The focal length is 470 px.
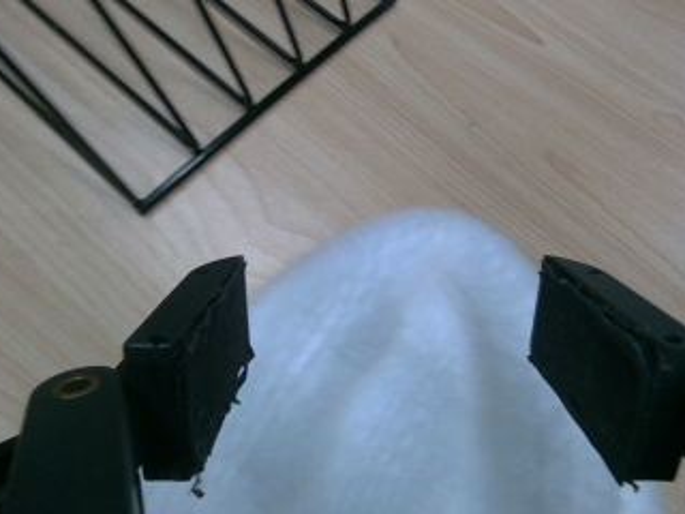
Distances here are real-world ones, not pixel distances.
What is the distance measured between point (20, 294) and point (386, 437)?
0.479ft

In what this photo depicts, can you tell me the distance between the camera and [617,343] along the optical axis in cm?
7.2

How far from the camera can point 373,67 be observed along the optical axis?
218mm

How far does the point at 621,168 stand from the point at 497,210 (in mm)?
65

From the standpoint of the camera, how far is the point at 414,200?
0.197 metres

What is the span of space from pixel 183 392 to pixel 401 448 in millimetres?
118

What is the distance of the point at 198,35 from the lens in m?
0.217

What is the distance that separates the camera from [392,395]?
171 millimetres

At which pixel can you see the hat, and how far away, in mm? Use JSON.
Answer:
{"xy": [403, 375], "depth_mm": 174}

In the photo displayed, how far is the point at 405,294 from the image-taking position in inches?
7.21

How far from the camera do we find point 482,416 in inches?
6.71

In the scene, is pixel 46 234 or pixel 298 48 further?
pixel 298 48

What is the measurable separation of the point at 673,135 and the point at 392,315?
0.531 ft

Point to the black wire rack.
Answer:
(165, 88)

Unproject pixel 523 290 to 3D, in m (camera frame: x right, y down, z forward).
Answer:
(0.073, 0.013, 0.185)

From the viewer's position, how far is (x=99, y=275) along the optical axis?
7.08 inches

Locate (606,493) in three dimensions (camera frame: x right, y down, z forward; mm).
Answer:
(94, 84, 163)

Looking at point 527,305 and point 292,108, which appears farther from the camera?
point 292,108

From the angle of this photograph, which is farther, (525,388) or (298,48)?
(298,48)
